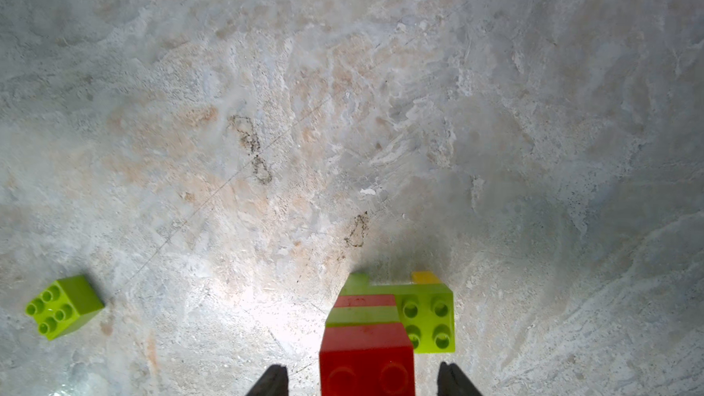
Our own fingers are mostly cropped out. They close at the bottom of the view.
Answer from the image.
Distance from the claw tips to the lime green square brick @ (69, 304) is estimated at 242 millimetres.
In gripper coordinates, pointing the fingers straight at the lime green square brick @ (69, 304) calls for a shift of 219 millimetres left and 50 millimetres down.
